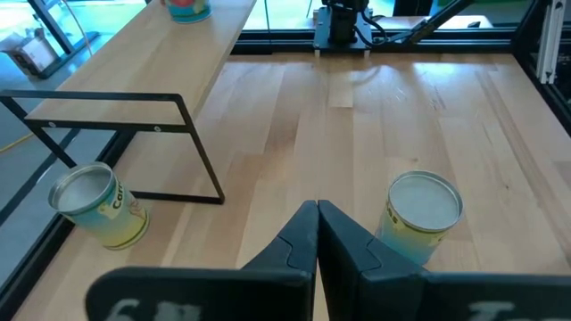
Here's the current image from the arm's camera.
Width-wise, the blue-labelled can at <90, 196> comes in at 6 centimetres.
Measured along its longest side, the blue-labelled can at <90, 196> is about 11 centimetres.
